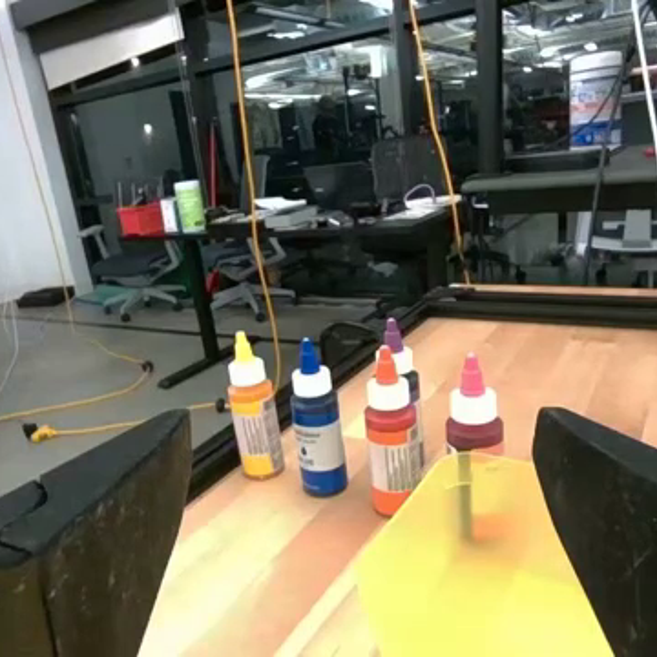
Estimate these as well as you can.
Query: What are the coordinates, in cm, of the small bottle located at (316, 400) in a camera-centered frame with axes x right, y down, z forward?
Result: (0.1, 4.8, 43.6)
